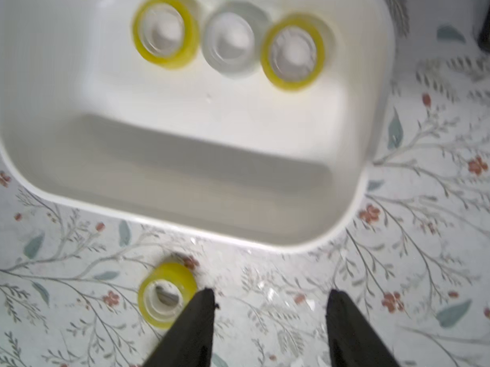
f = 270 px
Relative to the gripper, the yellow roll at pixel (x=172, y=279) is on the left.
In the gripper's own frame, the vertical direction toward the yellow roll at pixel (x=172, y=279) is down.
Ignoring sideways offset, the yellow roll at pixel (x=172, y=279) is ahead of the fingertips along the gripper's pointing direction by 0.103 metres.
